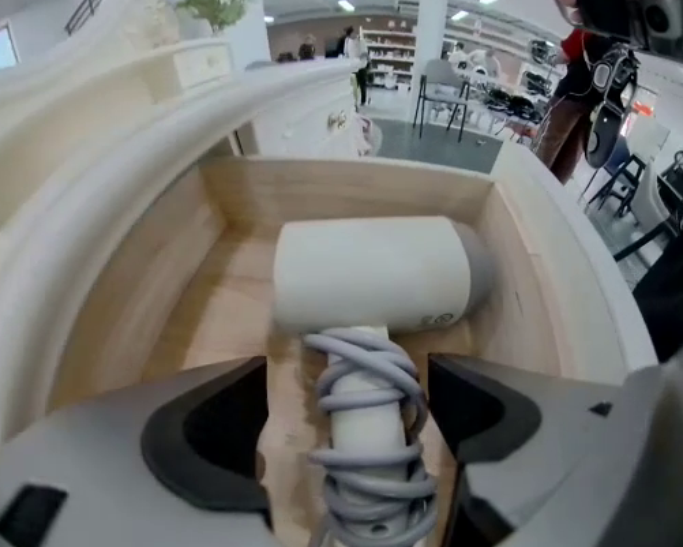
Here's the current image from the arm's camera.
[INFO] the white hair dryer seen at [371, 270] range from camera (centimetres): 9.3
[INFO] the open wooden drawer seen at [364, 188] range from camera (centimetres): 14.8
[INFO] the surface at [316, 371] range from camera (centimetres): 12.9
[INFO] the surface at [315, 142] range from camera (centimetres): 27.0
